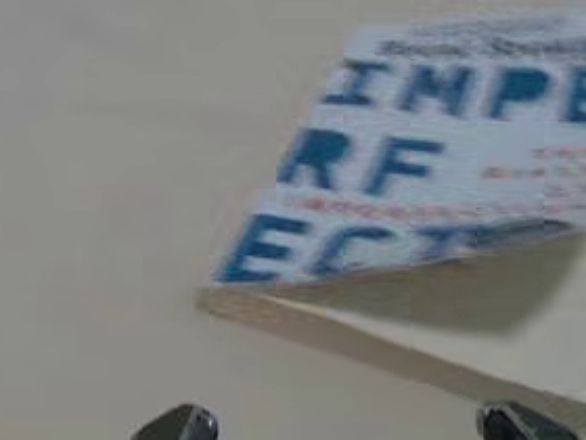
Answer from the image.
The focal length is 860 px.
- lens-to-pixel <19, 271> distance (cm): 32
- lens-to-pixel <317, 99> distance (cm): 40
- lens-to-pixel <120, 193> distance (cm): 35
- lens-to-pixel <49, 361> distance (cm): 29
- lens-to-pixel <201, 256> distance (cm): 33
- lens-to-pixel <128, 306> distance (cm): 31
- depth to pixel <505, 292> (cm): 31
